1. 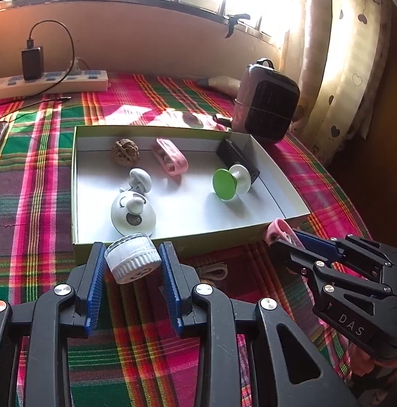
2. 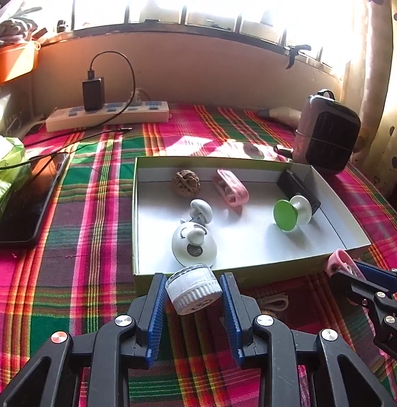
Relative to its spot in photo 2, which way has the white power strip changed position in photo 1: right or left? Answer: left
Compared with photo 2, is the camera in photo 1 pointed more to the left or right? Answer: right
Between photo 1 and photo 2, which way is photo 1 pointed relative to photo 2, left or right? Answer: right
